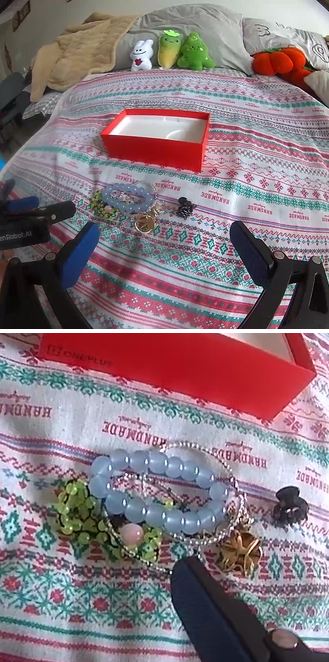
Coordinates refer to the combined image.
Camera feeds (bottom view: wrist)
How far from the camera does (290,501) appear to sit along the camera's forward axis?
0.767 ft

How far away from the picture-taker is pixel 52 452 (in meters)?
0.186

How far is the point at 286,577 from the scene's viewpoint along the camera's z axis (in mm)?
222

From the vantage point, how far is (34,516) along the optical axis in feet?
0.570

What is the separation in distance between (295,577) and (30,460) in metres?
0.171

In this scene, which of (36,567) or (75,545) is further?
(75,545)

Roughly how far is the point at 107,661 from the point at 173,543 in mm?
72

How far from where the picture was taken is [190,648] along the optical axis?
180mm

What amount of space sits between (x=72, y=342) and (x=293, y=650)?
0.191 metres

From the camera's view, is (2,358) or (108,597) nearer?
(108,597)

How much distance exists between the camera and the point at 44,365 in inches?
8.18

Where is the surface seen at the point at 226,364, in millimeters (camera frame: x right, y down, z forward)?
(42, -78, 224)

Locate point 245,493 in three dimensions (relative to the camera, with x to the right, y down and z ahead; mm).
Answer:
(52, -1, 237)

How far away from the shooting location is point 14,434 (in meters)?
0.185

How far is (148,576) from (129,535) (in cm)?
2.2

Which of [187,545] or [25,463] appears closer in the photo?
[25,463]

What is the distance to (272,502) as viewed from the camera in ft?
0.812
